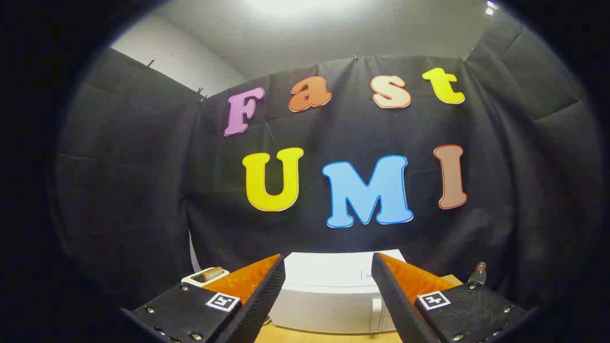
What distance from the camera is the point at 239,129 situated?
95.4 centimetres

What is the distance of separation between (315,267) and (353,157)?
486mm

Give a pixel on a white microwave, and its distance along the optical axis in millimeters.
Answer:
[331,300], 335 millimeters

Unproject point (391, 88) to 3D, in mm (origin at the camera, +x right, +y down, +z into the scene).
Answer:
(400, -471, 750)

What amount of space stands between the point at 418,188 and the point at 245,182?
0.755 metres

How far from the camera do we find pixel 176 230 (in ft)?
2.716

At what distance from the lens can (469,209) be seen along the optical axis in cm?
54.2

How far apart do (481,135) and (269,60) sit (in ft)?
7.933

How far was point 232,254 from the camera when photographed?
0.819 meters

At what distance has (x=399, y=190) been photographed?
63.5cm

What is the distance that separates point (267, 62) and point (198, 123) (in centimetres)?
160.3

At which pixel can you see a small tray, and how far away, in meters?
(206,276), 0.512 meters

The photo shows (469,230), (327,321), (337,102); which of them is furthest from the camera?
(337,102)

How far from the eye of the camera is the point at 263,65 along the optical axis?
6.840ft

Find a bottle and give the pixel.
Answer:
(477, 273)

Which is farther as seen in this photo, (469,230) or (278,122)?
(278,122)

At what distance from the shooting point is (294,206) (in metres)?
0.767

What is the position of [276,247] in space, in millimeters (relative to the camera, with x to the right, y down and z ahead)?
(-133, 379, 761)

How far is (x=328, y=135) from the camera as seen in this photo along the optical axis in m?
0.784

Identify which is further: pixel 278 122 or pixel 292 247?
pixel 278 122
